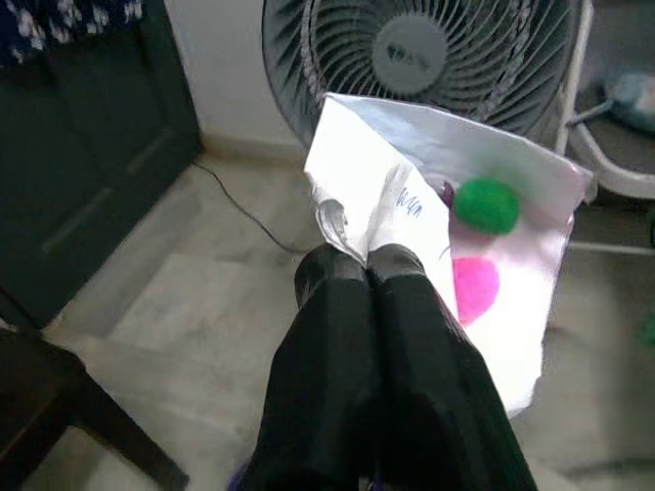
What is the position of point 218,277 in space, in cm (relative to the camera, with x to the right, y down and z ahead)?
(-26.4, 8.8, 103.1)

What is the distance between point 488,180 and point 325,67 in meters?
0.275

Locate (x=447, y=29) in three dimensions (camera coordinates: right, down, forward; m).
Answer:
(0.099, -0.172, 0.334)

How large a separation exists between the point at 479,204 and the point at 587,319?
0.928 meters

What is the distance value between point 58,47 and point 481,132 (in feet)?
3.390

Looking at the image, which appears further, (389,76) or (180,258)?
(180,258)

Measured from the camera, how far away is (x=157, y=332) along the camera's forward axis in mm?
932

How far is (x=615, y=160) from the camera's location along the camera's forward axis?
691 mm

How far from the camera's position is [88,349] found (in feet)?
2.988

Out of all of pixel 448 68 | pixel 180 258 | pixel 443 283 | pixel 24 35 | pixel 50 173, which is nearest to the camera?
pixel 443 283

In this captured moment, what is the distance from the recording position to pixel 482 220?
5.58 inches

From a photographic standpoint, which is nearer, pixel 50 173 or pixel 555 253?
pixel 555 253

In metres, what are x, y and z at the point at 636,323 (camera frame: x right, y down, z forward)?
(0.661, 0.173, 0.881)

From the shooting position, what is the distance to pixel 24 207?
857 millimetres

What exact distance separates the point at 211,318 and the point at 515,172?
902mm

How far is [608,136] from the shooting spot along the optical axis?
73.9cm

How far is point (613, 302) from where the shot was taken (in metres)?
0.915

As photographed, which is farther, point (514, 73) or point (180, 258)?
point (180, 258)

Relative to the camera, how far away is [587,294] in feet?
3.056

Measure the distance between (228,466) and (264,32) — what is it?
719 mm

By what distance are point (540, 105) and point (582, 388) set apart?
693mm

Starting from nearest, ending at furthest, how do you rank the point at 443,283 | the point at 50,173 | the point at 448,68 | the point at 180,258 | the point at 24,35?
the point at 443,283 → the point at 448,68 → the point at 24,35 → the point at 50,173 → the point at 180,258

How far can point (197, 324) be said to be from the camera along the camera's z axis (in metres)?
0.941
